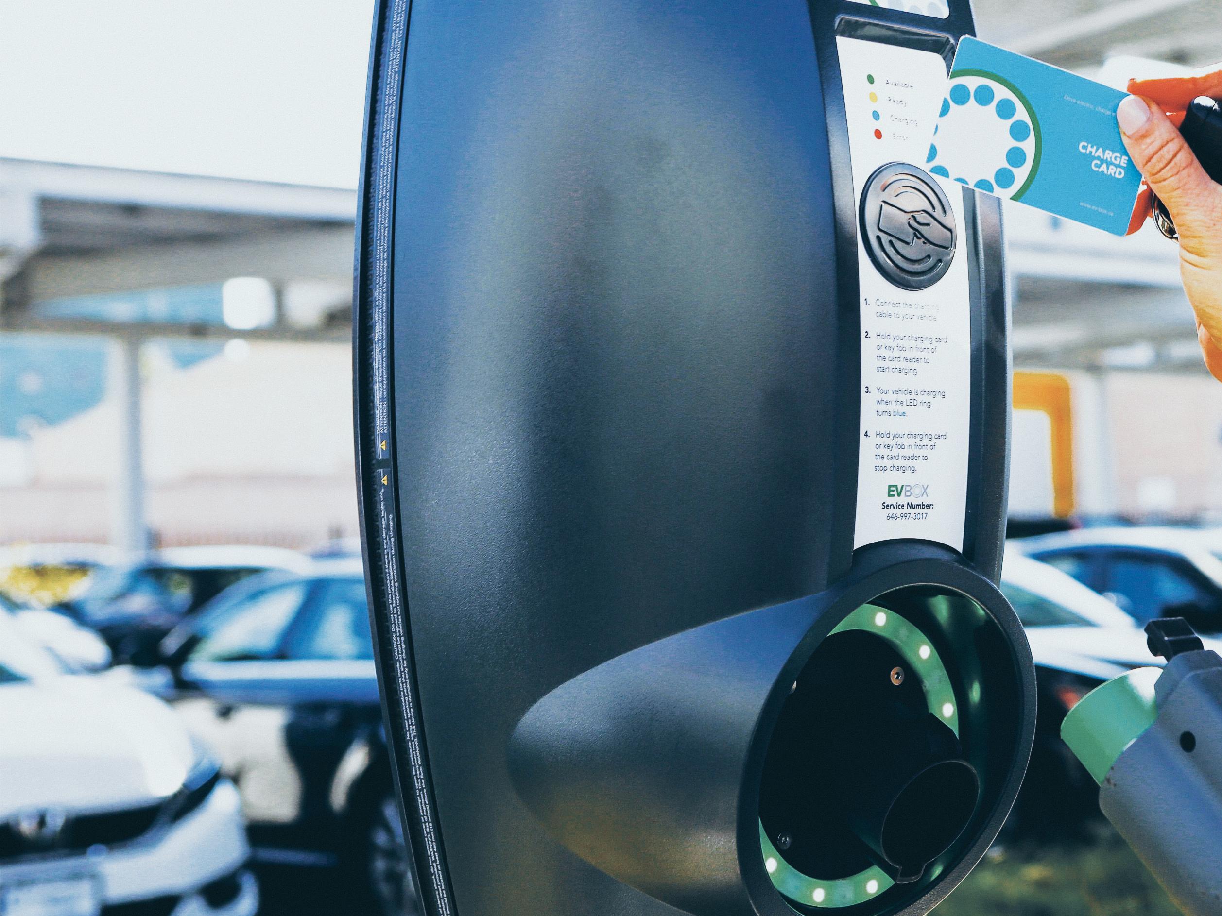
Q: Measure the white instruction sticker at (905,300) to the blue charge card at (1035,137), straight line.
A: 8.2cm
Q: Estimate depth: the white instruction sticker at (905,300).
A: 90.8cm or so.
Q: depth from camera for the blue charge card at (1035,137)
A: The depth is 89.3cm.
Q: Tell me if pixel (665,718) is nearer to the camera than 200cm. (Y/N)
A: Y
